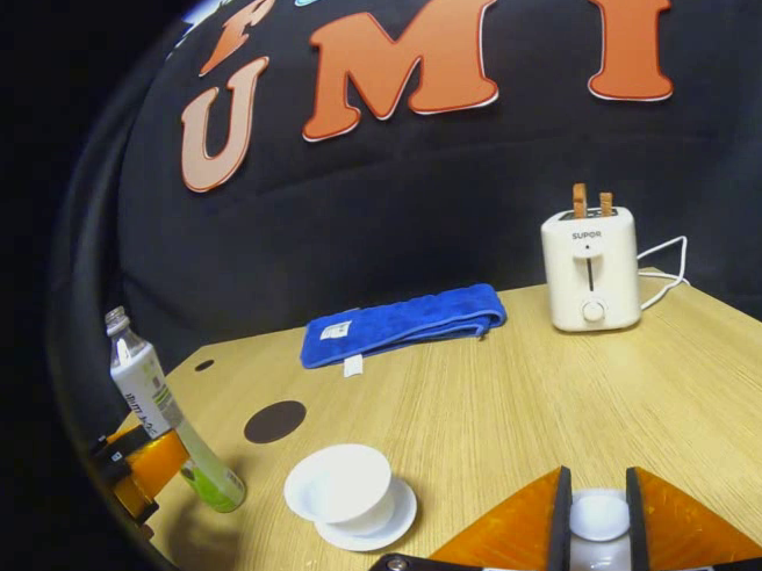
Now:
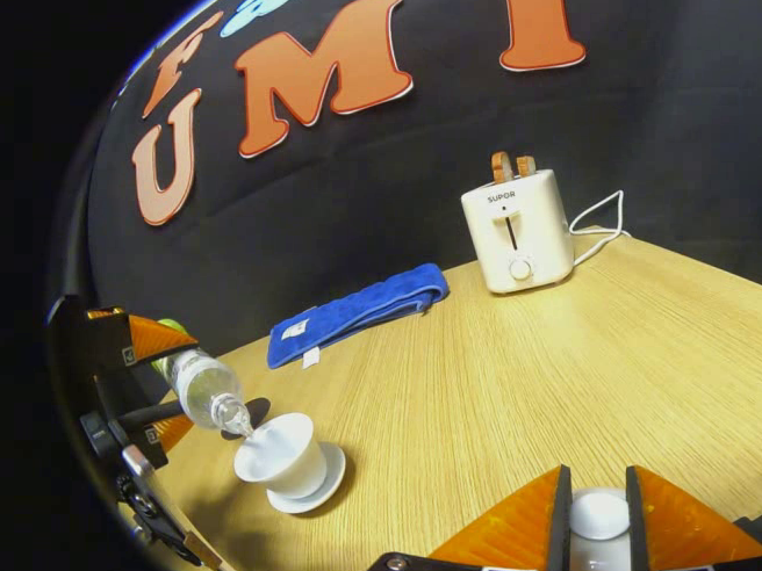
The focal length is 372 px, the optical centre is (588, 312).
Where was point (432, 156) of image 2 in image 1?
[504, 172]
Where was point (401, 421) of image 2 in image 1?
[471, 460]
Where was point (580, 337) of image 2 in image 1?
[658, 390]
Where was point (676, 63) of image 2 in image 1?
[757, 112]
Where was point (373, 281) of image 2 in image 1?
[423, 292]
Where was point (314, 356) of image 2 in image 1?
[356, 365]
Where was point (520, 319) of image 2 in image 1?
[591, 363]
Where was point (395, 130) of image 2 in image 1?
[471, 139]
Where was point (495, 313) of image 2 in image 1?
[562, 352]
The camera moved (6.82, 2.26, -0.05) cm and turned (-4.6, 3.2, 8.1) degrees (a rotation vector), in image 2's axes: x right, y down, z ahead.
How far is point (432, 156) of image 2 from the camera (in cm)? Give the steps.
Match in image 1: (504, 172)
Lens distortion: too large to triangulate
Estimated depth ≈ 62.6 cm
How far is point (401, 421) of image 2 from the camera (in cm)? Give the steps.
Match in image 1: (471, 460)
Lens distortion: too large to triangulate
Estimated depth ≈ 27.8 cm
